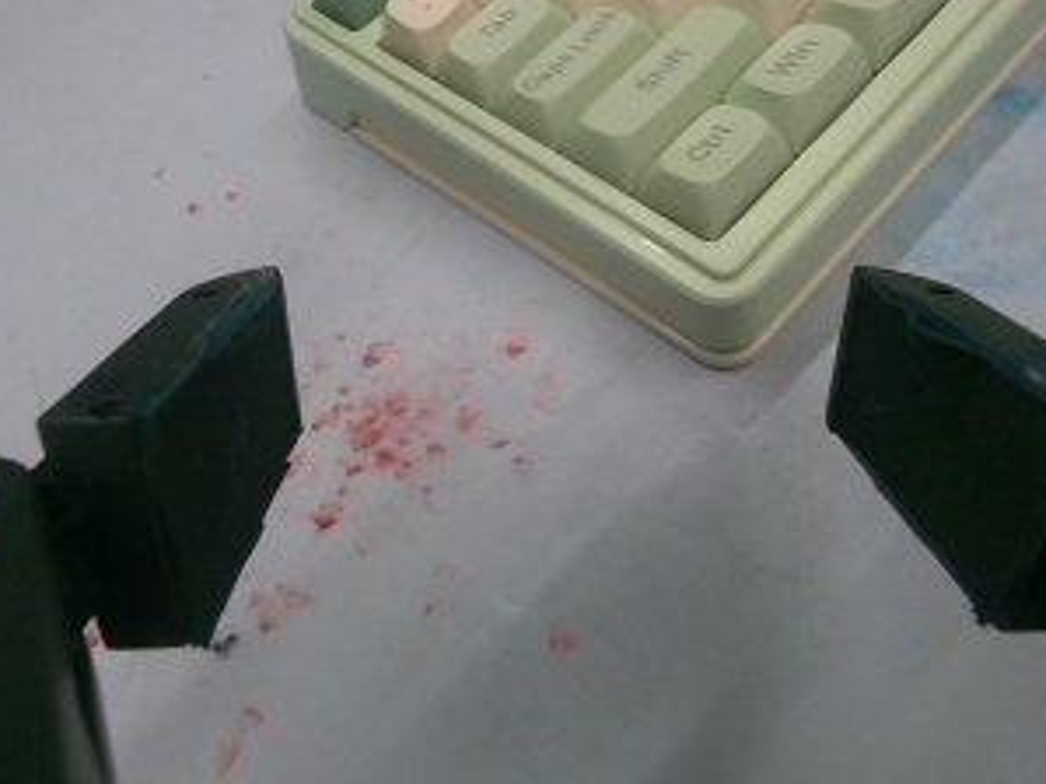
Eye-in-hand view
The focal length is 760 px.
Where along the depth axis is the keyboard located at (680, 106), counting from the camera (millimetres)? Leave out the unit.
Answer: 136
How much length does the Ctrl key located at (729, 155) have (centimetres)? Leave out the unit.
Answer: 2.3
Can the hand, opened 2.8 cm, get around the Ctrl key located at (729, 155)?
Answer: Yes.
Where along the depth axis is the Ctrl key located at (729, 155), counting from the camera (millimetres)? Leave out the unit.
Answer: 127
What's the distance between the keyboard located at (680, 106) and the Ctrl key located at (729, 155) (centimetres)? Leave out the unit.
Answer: 1.6
